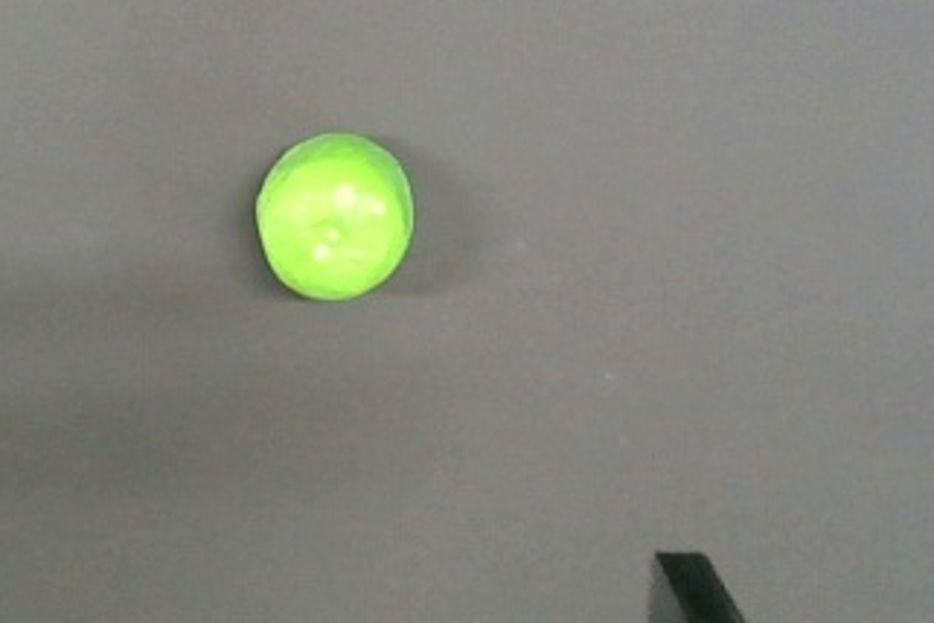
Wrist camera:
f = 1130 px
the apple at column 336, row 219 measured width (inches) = 2.9
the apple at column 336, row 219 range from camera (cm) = 51.3
